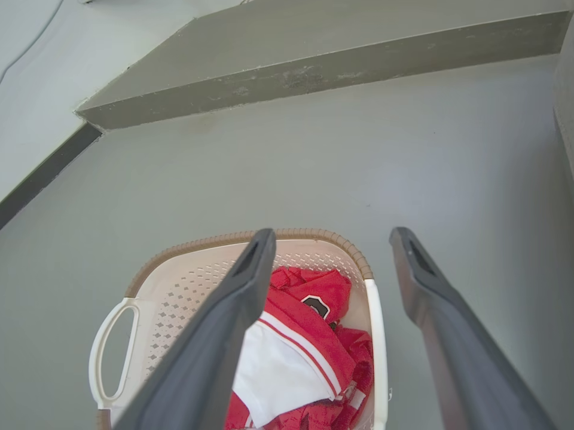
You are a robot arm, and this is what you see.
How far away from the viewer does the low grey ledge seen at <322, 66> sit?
50.3cm
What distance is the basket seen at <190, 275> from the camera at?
37.3cm
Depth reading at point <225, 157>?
58.2cm
